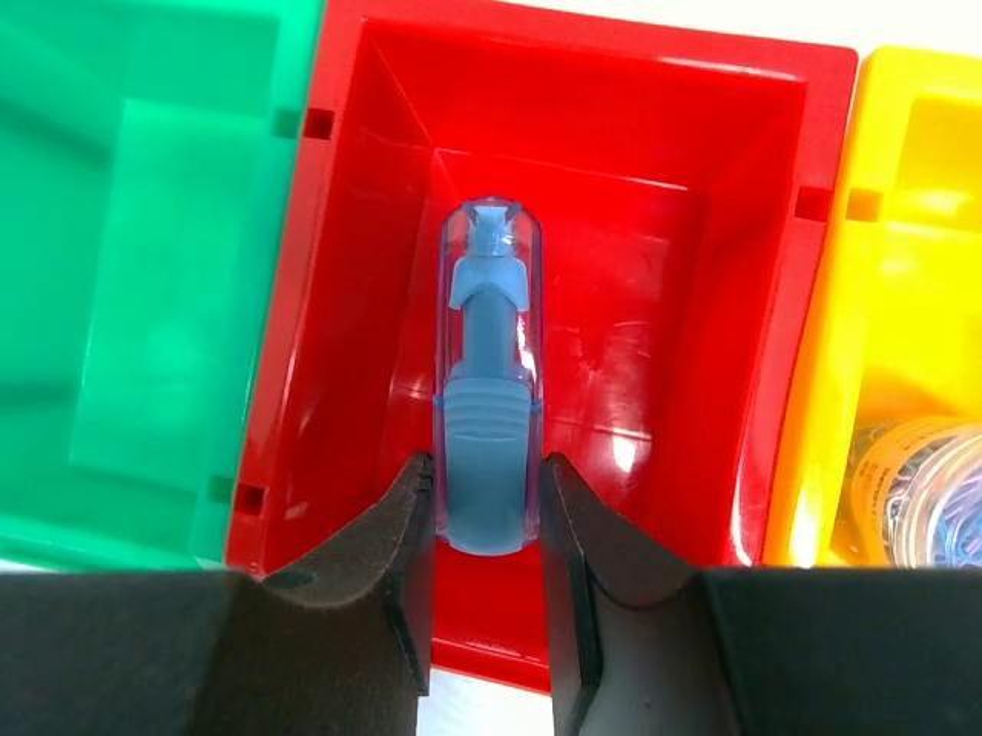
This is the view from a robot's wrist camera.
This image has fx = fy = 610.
The gap between the jaw tips and the grey round roll near (921, 491) is about 4.4 inches.
